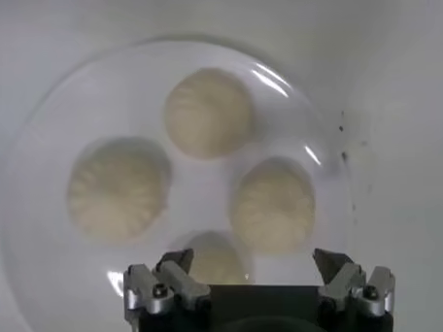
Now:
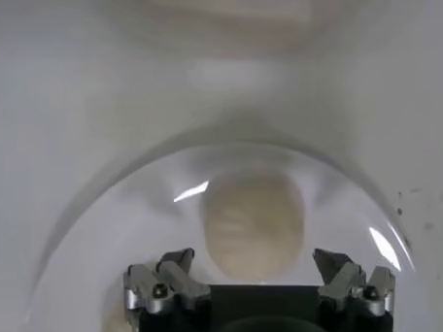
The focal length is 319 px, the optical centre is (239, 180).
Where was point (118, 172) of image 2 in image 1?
[84, 54]
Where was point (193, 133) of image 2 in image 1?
[154, 28]
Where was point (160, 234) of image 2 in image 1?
[116, 108]
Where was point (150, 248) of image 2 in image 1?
[106, 119]
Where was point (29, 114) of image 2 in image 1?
out of view
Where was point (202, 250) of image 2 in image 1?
[152, 128]
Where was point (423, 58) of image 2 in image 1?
out of view
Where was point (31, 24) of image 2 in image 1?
out of view
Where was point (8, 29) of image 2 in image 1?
out of view
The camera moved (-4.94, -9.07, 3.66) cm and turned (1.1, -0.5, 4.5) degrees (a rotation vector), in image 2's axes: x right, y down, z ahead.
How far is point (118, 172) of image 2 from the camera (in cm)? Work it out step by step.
Same point in image 1: (84, 54)
Lens distortion: small
With the camera's turn undone = (84, 54) rotated by (-1.1, 0.5, -4.5) degrees = (79, 74)
Disparity in y = 74 - 172 = -98 px
Pixels from centre = 74 - 180 = -106 px
Depth = (focal length * move down - pixels from centre * move ahead) / disparity = (319 * (-9.07) - (-106) * 3.66) / (-98) = (-2893.33 - (-387.96)) / (-98) = -2505.37 / (-98) = 25.6 cm
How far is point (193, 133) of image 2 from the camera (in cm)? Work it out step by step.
Same point in image 1: (154, 28)
Lens distortion: small
With the camera's turn undone = (154, 28) rotated by (-1.1, 0.5, -4.5) degrees = (146, 43)
Disparity in y = 43 - 133 = -90 px
Pixels from centre = 43 - 180 = -137 px
Depth = (focal length * move down - pixels from centre * move ahead) / disparity = (319 * (-9.07) - (-137) * 3.66) / (-90) = (-2893.33 - (-501.42)) / (-90) = -2391.91 / (-90) = 26.6 cm
